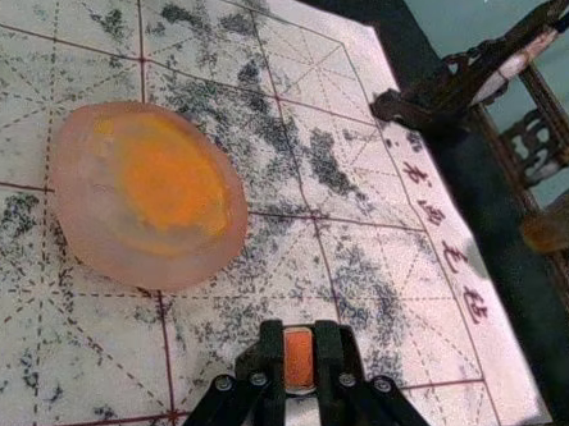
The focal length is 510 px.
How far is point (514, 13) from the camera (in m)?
0.504
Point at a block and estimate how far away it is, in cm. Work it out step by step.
Position in the image: (300, 353)
Edges: (299, 326), (299, 394)
Size in pixels = 394 − 326 = 68 px
Physical size ≈ 2.1 cm
Distance = focal length × physical size ÷ size in pixels = 510 × 2.1 ÷ 68 = 15.8 cm
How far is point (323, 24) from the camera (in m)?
0.462
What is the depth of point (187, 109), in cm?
30.2
